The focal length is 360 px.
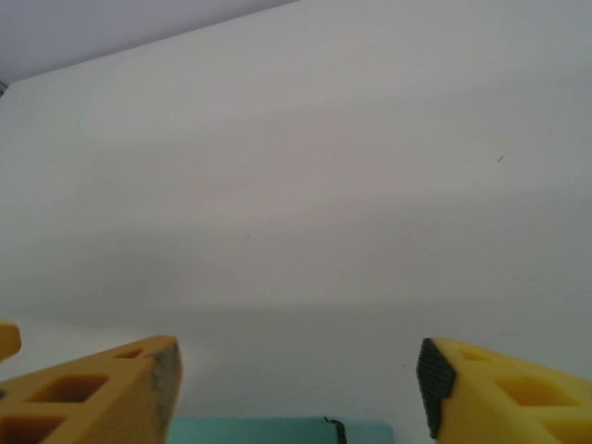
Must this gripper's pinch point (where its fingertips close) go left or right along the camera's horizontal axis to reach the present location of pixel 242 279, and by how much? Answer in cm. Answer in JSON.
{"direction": "left", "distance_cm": 4.3}

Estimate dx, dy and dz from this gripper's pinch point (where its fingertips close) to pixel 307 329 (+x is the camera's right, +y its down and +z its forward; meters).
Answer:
(0.005, 0.037, 0.148)

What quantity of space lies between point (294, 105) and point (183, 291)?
7.95 inches

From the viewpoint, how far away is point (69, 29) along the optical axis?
1.745 feet

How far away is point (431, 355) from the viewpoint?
0.089 m

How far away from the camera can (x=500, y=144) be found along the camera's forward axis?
0.841 ft

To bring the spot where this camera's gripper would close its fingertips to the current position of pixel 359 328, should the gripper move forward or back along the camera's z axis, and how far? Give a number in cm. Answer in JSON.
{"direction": "forward", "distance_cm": 13.6}

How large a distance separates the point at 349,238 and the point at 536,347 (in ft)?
0.420

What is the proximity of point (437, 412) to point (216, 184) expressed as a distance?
28.7cm

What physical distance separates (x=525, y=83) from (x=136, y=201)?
1.191ft

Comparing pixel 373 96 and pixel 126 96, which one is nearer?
pixel 373 96

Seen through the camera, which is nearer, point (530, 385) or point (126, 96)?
point (530, 385)

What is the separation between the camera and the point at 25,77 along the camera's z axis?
0.635 m

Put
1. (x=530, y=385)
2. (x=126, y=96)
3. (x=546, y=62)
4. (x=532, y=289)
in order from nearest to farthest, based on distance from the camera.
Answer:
(x=530, y=385) → (x=532, y=289) → (x=546, y=62) → (x=126, y=96)

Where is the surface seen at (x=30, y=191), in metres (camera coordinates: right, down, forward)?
(-0.339, -0.037, 0.453)

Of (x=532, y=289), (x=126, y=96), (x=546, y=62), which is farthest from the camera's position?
(x=126, y=96)

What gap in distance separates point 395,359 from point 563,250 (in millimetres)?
118

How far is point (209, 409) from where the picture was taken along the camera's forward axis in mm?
238

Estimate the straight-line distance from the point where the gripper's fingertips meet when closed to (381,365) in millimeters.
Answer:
140

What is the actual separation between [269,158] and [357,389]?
0.676ft

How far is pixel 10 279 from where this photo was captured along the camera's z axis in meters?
0.380

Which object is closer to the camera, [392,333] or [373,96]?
[392,333]

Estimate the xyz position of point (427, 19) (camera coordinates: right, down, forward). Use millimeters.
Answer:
(126, -195, 347)

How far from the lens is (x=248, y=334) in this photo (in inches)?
10.02

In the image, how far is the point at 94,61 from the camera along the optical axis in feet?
1.892

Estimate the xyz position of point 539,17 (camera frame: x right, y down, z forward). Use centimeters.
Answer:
(20.3, -17.1, 30.0)

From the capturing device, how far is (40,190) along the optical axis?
17.58 inches
